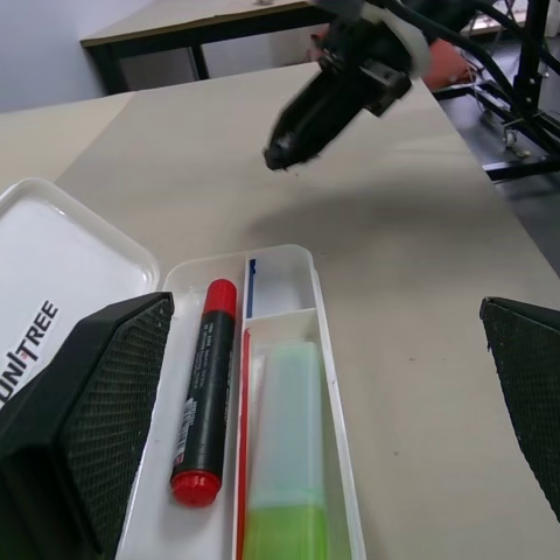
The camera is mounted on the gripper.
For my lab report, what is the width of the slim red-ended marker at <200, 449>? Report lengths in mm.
About 16 millimeters.
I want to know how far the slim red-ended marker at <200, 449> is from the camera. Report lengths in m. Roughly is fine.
About 0.16 meters.
